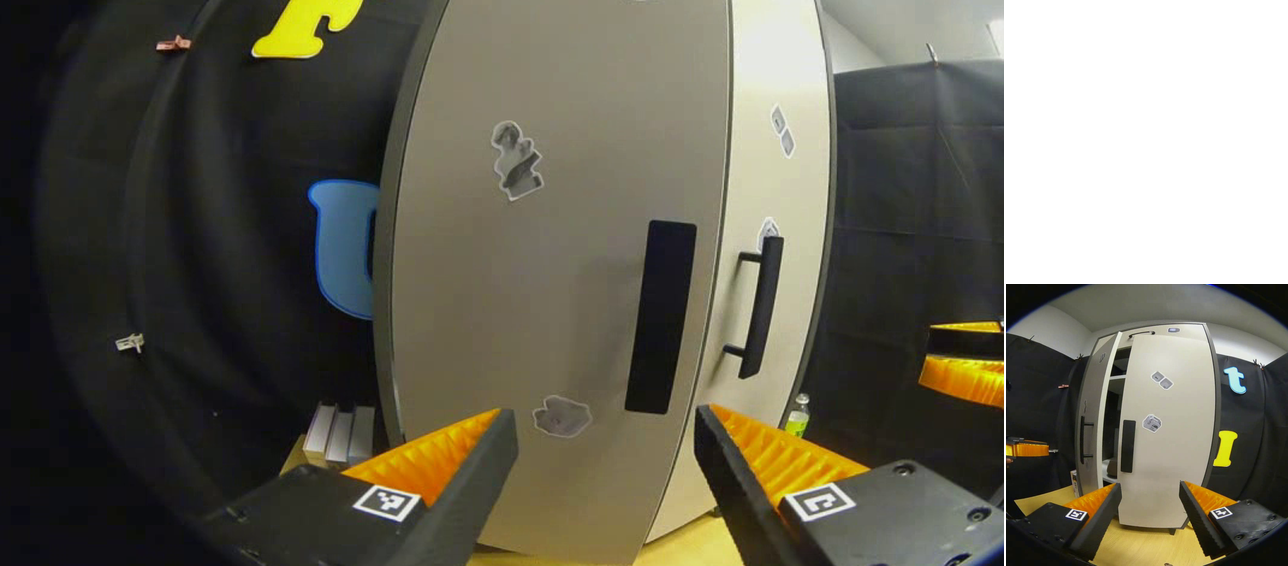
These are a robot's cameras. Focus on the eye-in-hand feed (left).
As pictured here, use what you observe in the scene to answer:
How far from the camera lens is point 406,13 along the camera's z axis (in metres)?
0.678

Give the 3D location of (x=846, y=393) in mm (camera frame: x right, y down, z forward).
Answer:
(1116, 496, 872)

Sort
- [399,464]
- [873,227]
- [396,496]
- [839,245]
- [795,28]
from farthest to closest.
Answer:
[839,245] > [873,227] > [795,28] > [399,464] > [396,496]

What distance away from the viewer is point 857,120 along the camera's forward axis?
770 mm

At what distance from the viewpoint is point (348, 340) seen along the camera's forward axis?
80.6cm

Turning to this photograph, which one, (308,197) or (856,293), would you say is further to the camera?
(856,293)

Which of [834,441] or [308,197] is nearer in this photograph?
[308,197]

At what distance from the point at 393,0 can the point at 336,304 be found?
0.796 meters

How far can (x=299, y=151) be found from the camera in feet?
2.277

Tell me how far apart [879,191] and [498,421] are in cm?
138.5

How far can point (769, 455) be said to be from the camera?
8.7 centimetres

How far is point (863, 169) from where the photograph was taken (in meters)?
0.793

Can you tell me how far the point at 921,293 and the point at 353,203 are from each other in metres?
1.578

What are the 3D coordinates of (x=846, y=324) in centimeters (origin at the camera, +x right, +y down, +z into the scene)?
(111.5, 21.0, 89.4)

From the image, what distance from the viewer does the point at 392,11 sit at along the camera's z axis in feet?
2.196

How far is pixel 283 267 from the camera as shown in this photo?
2.413ft

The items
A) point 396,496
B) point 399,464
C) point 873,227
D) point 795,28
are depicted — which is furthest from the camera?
point 873,227

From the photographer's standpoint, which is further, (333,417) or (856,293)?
(856,293)

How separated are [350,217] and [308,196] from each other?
108mm

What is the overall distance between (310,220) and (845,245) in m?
1.547

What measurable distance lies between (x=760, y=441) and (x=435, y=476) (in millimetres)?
104

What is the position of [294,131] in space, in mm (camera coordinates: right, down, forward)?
(-471, -333, 680)

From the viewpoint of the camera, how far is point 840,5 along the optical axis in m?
0.924
